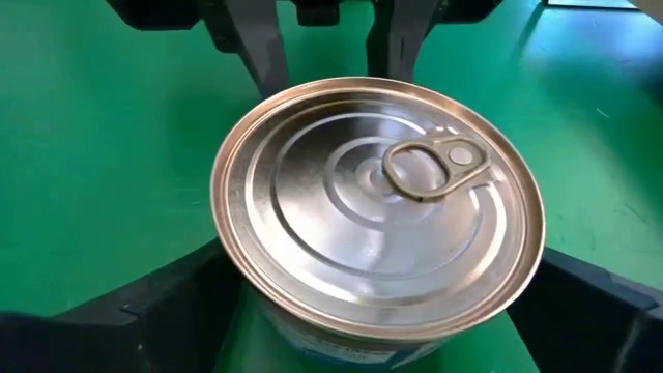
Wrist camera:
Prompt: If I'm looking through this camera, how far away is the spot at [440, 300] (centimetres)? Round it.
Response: 7 cm

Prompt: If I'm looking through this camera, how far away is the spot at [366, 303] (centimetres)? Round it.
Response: 6 cm

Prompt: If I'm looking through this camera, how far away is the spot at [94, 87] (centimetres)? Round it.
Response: 17 cm

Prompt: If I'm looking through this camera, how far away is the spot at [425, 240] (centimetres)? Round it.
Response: 7 cm

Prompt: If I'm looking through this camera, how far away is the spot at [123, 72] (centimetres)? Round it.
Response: 18 cm

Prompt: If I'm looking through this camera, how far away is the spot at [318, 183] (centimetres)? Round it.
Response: 8 cm

